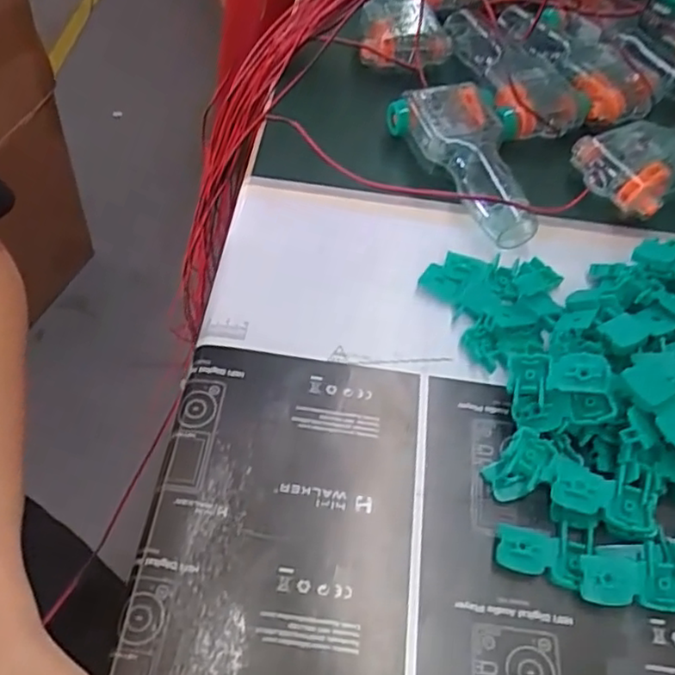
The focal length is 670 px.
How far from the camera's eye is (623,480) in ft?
0.930

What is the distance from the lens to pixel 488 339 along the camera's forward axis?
1.087ft

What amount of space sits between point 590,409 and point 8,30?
0.898 meters

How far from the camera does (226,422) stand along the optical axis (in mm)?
303

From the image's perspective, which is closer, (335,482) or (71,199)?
(335,482)

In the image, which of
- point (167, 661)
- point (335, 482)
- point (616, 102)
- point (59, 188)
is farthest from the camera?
point (59, 188)

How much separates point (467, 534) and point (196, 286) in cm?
42.2

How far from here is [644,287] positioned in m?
0.333

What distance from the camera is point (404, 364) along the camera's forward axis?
0.329 m

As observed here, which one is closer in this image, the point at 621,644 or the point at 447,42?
the point at 621,644

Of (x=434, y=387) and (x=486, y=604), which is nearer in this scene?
(x=486, y=604)

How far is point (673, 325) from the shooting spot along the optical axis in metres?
0.326

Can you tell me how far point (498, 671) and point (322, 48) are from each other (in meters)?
0.375

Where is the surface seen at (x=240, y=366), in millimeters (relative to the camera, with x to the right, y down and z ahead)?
(-47, 14, 321)

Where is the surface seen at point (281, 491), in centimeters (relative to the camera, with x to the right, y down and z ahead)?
(-2.4, 6.6, 28.8)

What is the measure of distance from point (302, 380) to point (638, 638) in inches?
6.93

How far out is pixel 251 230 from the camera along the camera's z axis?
1.298 feet

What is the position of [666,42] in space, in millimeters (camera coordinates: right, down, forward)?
(227, -203, 460)

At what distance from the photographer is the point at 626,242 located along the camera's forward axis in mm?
393

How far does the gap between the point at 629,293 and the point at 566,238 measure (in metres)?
0.073

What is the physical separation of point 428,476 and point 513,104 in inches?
9.50

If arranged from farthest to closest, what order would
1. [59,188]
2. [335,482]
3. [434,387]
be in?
[59,188] > [434,387] > [335,482]

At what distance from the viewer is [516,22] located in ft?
1.552
